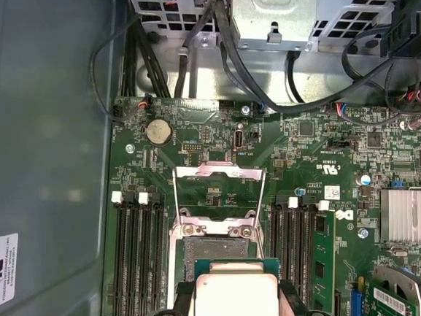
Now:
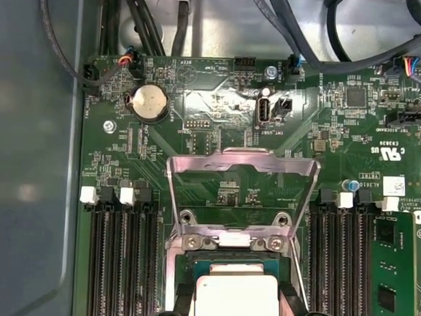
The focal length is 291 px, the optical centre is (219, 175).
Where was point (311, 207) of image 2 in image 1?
[271, 207]
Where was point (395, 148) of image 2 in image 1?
[333, 165]
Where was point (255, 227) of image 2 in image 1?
[230, 219]
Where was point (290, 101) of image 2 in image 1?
[257, 132]
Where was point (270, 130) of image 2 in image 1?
[244, 152]
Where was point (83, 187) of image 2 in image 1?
[113, 192]
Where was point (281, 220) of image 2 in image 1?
[251, 215]
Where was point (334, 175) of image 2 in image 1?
[289, 184]
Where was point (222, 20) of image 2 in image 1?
[212, 69]
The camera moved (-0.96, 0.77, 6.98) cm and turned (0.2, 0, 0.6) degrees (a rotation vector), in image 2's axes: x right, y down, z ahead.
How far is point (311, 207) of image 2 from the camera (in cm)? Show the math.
In image 1: (271, 207)
Lens distortion: small
Corrected for the turn = (271, 207) rotated by (-0.2, 0, -0.6) degrees = (271, 207)
Parallax in x = 271 - 311 = -40 px
Pixels from centre = 271 - 219 = 52 px
Depth = (focal length * move right - pixels from centre * move ahead) / parallax = (291 * (-0.96) - 52 * 6.98) / (-40) = (-279.36 - 362.96) / (-40) = -642.32 / (-40) = 16.1 cm
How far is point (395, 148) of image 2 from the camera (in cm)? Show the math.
In image 1: (333, 165)
Lens distortion: small
Corrected for the turn = (333, 165) rotated by (-0.2, 0, -0.6) degrees = (333, 165)
Parallax in x = 333 - 395 = -62 px
Pixels from centre = 333 - 219 = 114 px
Depth = (focal length * move right - pixels from centre * move ahead) / parallax = (291 * (-0.96) - 114 * 6.98) / (-62) = (-279.36 - 795.72) / (-62) = -1075.08 / (-62) = 17.3 cm
